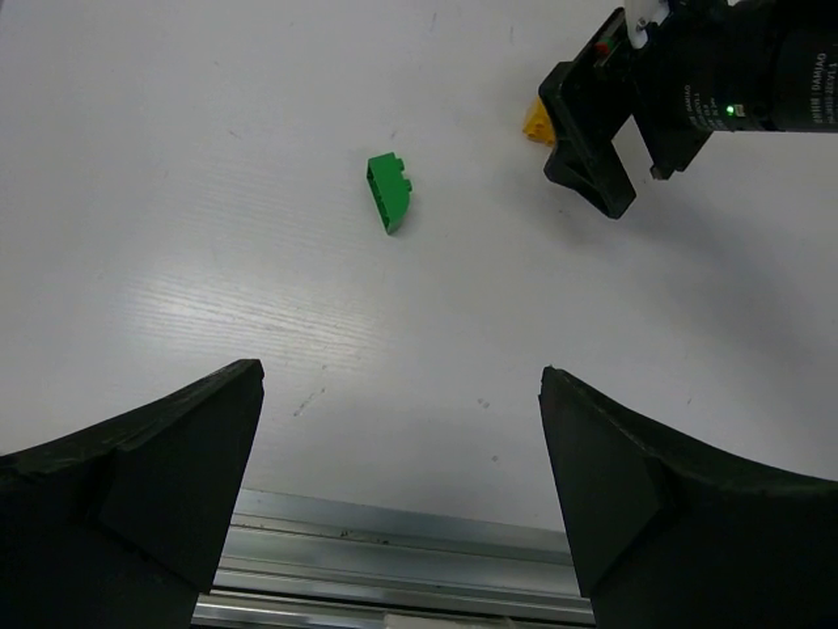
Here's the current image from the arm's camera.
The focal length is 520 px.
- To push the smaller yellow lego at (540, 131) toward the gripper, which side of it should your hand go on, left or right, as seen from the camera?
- right
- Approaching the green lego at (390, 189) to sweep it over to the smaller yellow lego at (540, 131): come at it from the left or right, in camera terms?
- left
